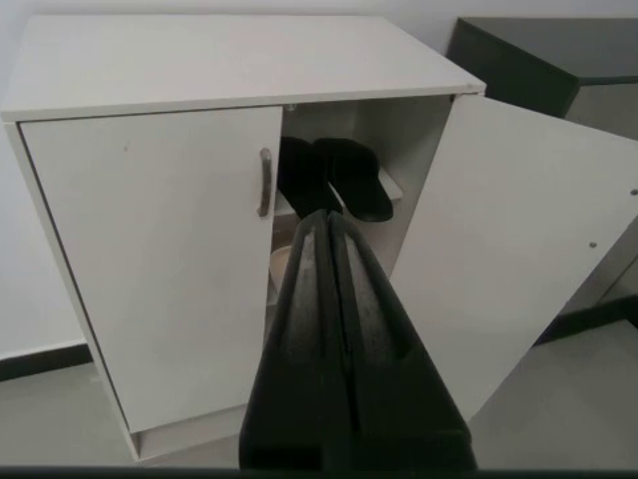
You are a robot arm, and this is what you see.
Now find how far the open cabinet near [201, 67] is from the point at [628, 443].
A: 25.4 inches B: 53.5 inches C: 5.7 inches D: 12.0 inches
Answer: B
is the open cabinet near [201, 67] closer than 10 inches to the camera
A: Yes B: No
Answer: B
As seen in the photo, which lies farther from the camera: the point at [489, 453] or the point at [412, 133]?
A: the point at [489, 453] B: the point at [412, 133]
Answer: A
